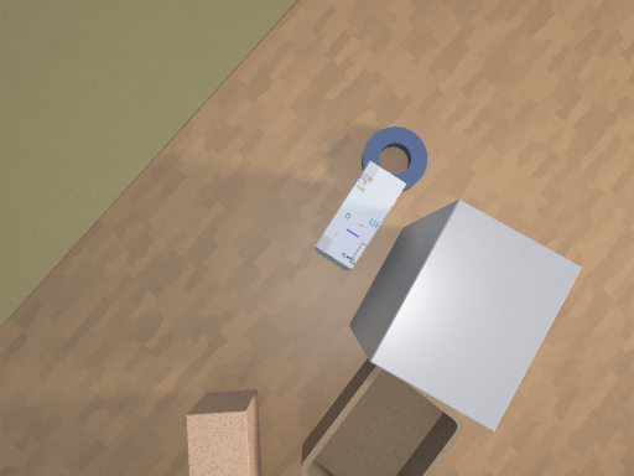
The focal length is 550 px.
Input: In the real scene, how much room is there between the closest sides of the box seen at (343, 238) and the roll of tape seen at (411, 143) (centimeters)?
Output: 0.8cm
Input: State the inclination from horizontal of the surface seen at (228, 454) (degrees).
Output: 0°
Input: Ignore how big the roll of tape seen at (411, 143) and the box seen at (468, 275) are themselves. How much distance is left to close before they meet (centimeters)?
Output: 3.6cm
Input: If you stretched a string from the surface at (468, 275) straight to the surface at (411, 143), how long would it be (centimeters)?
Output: 24.6cm
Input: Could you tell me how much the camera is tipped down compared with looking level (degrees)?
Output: 87°
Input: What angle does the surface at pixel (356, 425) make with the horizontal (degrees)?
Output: 0°
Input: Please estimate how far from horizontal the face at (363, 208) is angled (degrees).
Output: 0°
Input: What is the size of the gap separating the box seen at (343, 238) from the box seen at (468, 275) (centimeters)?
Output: 2.8cm
